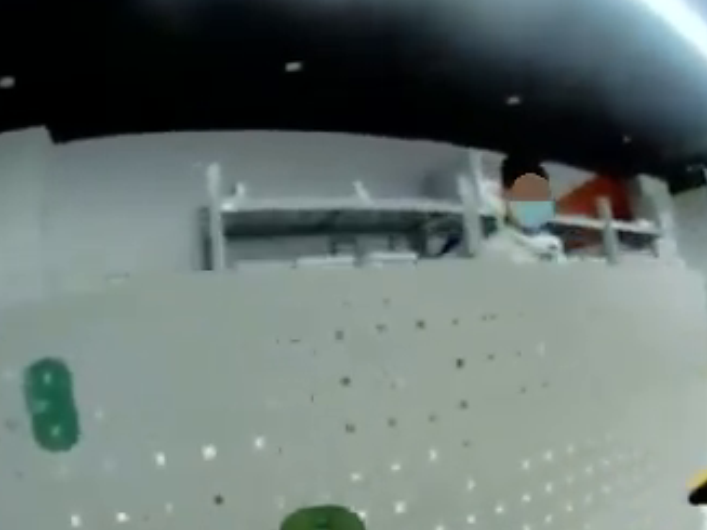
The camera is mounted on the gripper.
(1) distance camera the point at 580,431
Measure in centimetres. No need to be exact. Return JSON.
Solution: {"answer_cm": 31}
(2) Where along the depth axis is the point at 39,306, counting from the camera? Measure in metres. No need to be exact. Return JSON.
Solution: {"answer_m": 0.19}
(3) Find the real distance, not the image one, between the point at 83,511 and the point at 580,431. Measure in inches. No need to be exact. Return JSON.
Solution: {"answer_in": 13}
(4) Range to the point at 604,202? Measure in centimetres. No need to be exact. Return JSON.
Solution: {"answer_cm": 352}
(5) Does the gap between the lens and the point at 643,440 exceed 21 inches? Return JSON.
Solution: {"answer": false}
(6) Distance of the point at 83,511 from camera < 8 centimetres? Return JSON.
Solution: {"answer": false}
